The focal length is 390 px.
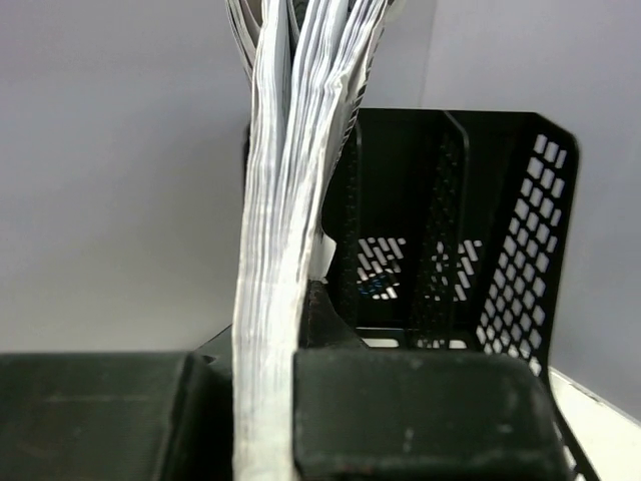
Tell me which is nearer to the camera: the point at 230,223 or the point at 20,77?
the point at 20,77

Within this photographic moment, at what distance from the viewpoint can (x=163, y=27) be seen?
0.300 metres

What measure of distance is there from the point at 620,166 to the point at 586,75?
0.091m

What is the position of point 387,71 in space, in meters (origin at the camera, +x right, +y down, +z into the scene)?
(0.086, -0.201, 0.455)

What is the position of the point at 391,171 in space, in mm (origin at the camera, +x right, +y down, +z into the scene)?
(75, -69, 377)

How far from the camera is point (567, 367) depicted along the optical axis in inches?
17.95

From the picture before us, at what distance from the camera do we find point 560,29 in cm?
36.5

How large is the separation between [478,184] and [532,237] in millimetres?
71

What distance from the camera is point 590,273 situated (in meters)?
0.416

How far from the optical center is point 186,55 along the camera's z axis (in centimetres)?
31.9

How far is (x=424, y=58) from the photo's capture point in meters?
0.481

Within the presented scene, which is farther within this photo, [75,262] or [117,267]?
[117,267]

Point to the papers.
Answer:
[285,200]

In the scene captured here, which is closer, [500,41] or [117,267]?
[117,267]

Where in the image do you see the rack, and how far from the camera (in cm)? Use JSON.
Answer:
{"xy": [441, 242], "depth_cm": 34.9}

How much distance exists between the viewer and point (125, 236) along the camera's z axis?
35.4cm

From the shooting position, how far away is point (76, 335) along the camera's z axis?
1.197ft

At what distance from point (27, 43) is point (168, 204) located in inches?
6.11

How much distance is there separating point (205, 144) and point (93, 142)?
0.094m
